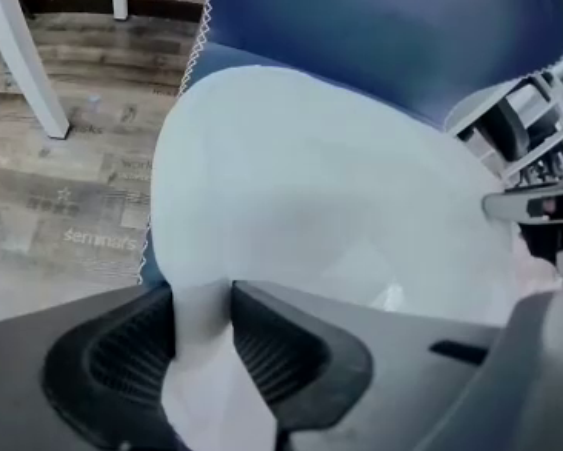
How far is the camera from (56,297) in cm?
36.2

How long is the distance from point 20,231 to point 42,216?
0.225ft

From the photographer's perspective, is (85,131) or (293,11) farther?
(85,131)

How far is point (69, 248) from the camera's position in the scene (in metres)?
0.395

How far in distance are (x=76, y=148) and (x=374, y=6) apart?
27.62 inches

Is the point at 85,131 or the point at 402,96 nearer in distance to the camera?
the point at 402,96

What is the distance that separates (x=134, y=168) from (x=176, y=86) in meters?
0.349

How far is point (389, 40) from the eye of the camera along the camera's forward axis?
7.77 inches

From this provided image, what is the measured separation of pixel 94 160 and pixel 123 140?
102 millimetres

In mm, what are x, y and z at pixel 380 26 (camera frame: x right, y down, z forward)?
(114, -182, 182)

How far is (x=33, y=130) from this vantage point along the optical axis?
14.53 inches

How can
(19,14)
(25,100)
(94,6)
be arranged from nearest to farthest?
(19,14), (25,100), (94,6)

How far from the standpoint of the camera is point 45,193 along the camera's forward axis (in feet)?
1.239

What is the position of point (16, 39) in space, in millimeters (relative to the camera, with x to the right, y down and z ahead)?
(-432, -300, 133)

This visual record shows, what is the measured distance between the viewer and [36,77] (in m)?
0.226

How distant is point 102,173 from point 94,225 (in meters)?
0.144

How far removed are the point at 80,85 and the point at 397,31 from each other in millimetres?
850

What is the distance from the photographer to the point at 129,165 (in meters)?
0.503

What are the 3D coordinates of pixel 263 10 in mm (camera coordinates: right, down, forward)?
(-1, -190, 155)

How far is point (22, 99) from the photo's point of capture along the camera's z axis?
0.350m

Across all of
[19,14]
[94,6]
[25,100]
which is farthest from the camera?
[94,6]

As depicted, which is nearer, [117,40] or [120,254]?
[120,254]

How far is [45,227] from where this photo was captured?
36.9cm
